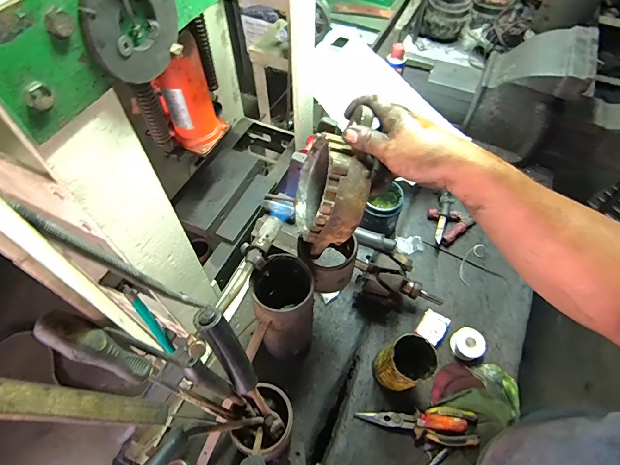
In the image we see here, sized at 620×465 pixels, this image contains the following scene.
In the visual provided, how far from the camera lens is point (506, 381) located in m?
0.640

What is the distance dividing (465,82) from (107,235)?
0.858 metres

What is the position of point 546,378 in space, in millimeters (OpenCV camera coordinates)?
(850, 524, 1296)

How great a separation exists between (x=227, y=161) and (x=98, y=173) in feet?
2.256

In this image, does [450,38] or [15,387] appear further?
[450,38]

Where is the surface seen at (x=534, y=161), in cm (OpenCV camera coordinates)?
(58.1, -18.3, 93.3)

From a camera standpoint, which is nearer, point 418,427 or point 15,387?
point 15,387

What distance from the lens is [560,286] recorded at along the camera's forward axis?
0.377 metres

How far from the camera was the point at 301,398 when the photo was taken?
0.636 meters

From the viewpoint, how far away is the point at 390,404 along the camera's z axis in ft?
2.045

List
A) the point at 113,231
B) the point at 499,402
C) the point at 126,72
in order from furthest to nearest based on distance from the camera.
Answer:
the point at 499,402, the point at 113,231, the point at 126,72

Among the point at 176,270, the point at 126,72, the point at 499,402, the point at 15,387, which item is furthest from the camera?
the point at 176,270

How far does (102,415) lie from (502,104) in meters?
0.937

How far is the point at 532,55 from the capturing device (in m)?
0.783

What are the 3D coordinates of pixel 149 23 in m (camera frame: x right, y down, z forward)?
(-0.203, -0.263, 0.455)

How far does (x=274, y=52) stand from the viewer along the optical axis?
4.380 ft

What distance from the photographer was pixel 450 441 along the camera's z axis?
0.572m

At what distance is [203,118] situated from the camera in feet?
2.741

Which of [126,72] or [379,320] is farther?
[379,320]

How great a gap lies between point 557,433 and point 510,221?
213 millimetres

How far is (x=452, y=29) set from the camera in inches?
45.17

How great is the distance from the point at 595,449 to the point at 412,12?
4.183ft

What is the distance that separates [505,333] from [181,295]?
23.69 inches
